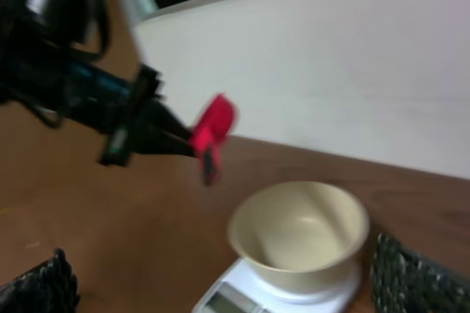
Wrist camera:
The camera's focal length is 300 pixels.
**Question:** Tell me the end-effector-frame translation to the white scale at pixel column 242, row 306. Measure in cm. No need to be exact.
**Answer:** right: 4, then down: 26, then forward: 21

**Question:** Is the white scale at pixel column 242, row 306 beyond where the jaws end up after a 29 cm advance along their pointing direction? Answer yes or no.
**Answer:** no

